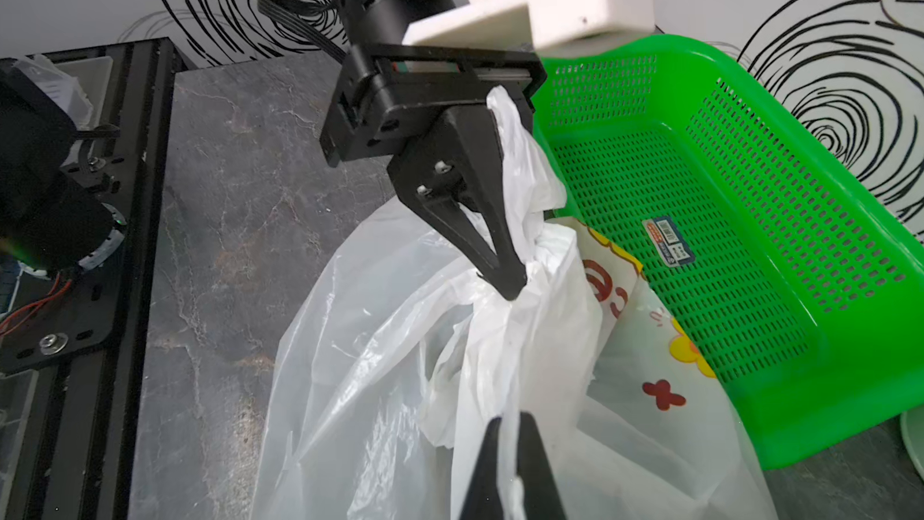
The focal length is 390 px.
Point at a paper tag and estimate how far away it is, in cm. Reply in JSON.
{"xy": [665, 236], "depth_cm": 40.2}
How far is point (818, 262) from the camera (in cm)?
35.4
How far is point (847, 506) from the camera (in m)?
0.28
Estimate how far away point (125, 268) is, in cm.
33.2
